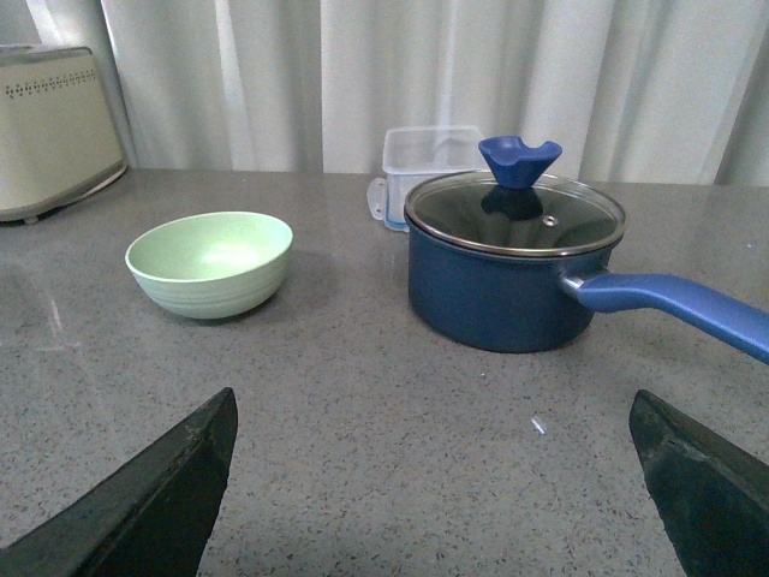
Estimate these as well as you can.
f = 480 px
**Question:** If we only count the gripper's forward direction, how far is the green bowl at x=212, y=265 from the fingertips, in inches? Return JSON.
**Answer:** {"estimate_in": 13.3}

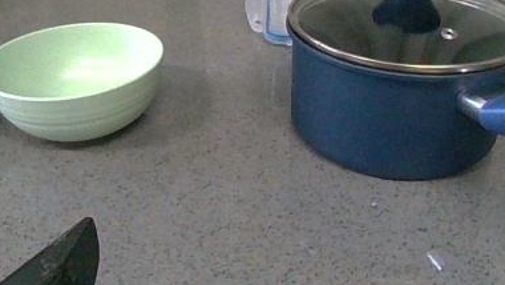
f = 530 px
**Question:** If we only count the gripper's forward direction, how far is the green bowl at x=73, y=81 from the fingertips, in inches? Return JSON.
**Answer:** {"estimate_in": 13.3}

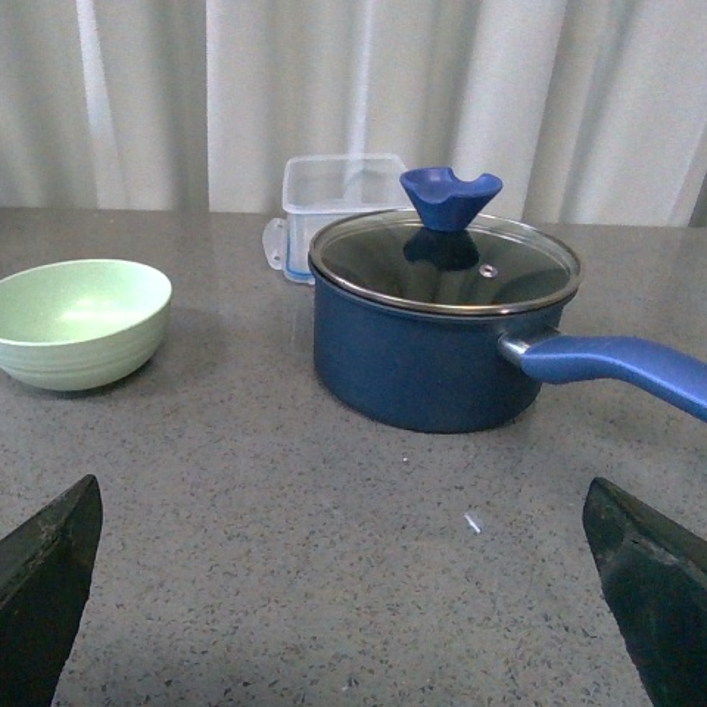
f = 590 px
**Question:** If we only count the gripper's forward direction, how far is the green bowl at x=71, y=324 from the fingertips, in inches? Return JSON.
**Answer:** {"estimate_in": 13.2}

